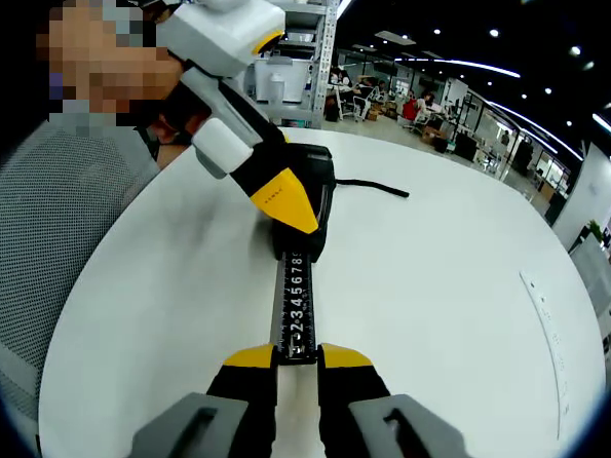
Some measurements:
how much farther is the surface at <387, 254> compared to the surface at <137, 328>
Round it. Write numbers in words. Answer: Nine centimetres.
Are the camera and the surface at <318, 279> separated by more than 40 centimetres? True or false? Answer: False.
Which is farther from the spot the photo was taken from, the surface at <297, 222> or the surface at <357, 76>? Answer: The surface at <357, 76>.
How far from the camera would you say the tape measure at <317, 183> is? Round it. Write numbers in words. Answer: Sixteen centimetres.
